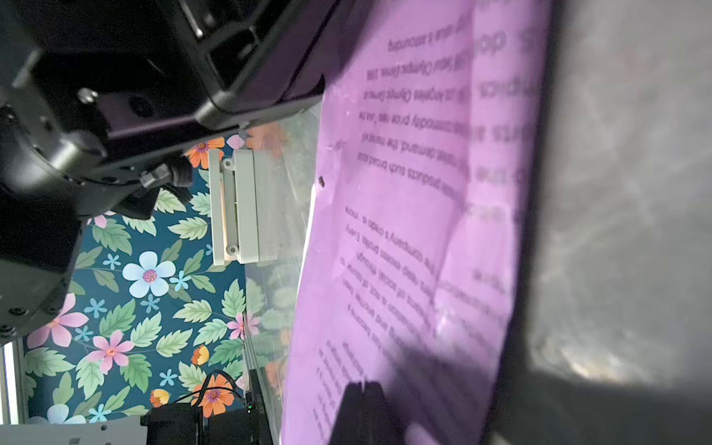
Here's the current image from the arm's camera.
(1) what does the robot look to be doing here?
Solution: Probably handling a printed sheet
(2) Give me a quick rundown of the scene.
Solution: A crumpled purple sheet with printed text lies next to a grey, slightly shiny surface, with black robot hardware close to the camera. Behind it there's a clear panel and a dark blue backdrop with colorful flowers and green leaves. The view looks rotated, since the text runs at an odd angle.
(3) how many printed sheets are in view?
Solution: Just one
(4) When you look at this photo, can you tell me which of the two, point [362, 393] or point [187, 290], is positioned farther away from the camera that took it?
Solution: Point [187, 290] is farther.
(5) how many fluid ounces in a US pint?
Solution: A US pint is 16 US fluid ounces.
